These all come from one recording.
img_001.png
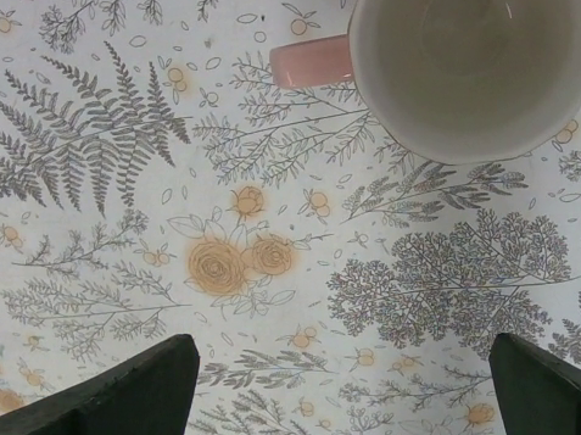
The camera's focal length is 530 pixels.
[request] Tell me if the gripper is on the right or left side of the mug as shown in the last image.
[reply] left
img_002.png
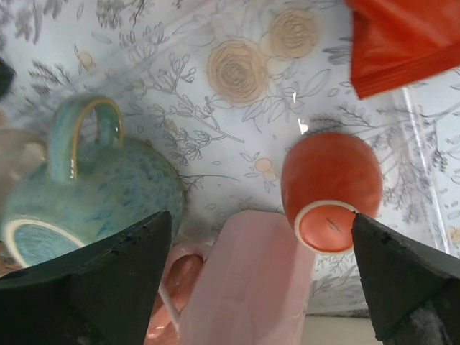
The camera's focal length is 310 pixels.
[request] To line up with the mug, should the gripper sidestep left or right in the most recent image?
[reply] left
